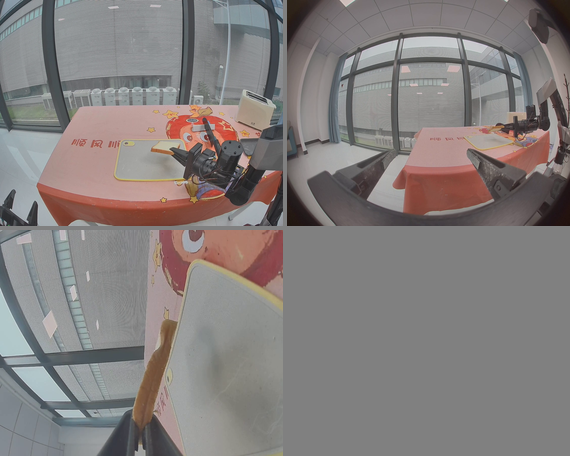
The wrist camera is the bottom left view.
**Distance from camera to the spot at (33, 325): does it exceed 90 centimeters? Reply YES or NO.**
YES.

